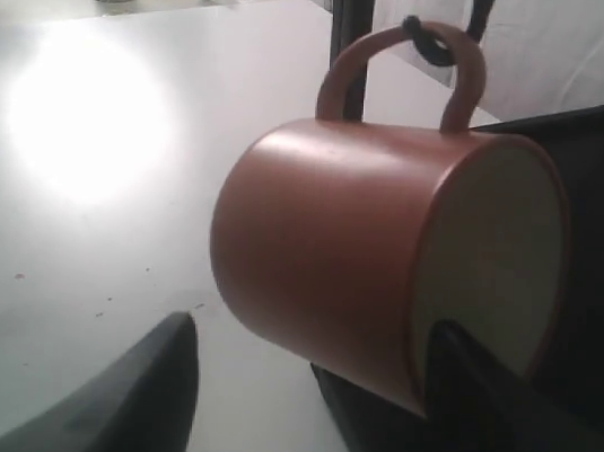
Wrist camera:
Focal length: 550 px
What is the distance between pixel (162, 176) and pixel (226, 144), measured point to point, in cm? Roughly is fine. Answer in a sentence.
The distance of pixel (162, 176) from pixel (226, 144) is about 9 cm.
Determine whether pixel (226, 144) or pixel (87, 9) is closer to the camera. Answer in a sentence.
Of pixel (226, 144) and pixel (87, 9), the lower depth value goes to pixel (226, 144).
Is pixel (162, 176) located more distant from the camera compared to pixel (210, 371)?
yes
